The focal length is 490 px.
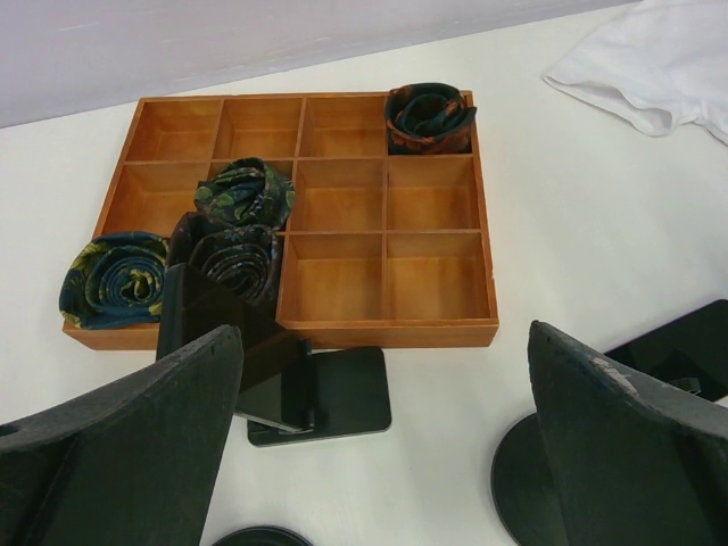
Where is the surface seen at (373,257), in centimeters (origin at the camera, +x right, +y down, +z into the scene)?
(1.0, -1.4, 45.7)

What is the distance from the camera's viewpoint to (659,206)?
0.471 metres

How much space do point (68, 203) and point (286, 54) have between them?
0.968 ft

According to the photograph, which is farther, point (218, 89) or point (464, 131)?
point (218, 89)

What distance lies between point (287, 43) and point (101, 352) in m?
0.396

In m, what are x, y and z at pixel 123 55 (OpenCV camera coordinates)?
(-0.266, -0.242, 0.556)

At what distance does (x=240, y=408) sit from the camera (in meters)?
0.278

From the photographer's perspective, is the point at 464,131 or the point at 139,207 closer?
the point at 464,131

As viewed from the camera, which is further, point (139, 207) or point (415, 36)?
point (415, 36)

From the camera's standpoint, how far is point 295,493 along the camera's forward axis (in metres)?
0.373

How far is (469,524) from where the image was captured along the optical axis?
1.162 ft

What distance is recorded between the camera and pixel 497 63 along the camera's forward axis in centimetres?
58.2

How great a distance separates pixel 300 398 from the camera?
1.216 ft

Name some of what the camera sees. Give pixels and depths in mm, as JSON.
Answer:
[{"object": "square-based stand", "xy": [338, 393], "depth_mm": 401}, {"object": "dark slab", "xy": [225, 330], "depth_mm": 140}]

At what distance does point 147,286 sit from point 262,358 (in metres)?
0.167

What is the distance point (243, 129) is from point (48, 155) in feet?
0.718

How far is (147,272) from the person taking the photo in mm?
429

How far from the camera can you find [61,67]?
1.815ft
